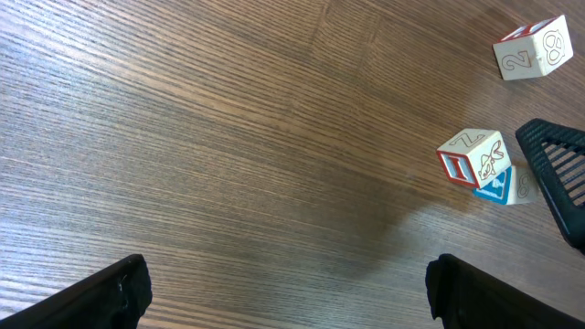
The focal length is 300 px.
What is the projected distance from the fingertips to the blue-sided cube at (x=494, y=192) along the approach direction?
It's 4.5 inches.

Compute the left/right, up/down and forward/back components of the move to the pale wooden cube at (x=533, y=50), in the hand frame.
6.4 inches to the right, 2.2 inches up and 5.5 inches forward to get there.

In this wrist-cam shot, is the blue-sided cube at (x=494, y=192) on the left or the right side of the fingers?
Pretty sure it's right.

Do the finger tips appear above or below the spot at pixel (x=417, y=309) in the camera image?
In the camera image, the finger tips are above the spot at pixel (x=417, y=309).

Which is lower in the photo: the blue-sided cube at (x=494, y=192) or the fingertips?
The fingertips are lower in the photo.

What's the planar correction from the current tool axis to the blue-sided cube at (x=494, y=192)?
To line the gripper up with the blue-sided cube at (x=494, y=192) in its own frame, it should move 5.9 inches to the right and 1.6 inches down.

